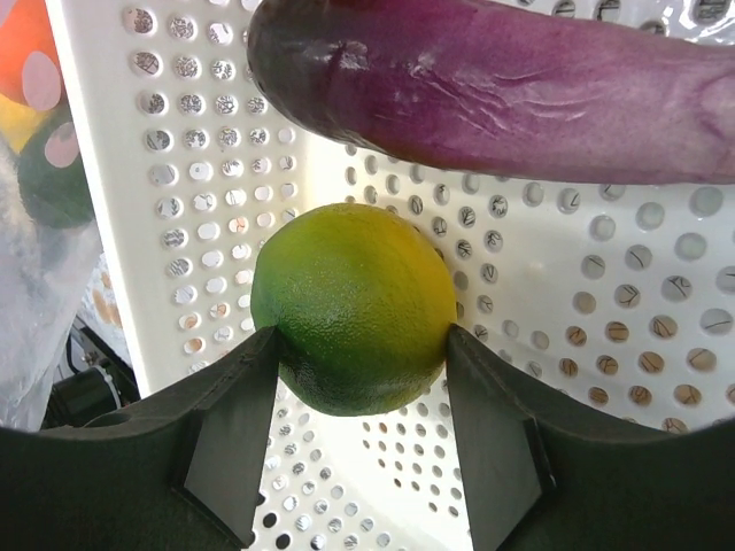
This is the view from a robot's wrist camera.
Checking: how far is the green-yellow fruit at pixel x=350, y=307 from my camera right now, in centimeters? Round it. 13 cm
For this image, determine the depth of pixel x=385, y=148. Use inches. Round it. 5 in
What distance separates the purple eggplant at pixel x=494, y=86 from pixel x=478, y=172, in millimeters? 23 mm
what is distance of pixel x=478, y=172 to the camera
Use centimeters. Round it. 12 cm
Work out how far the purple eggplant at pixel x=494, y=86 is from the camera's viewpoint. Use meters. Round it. 0.10 m
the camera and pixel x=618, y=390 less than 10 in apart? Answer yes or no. yes
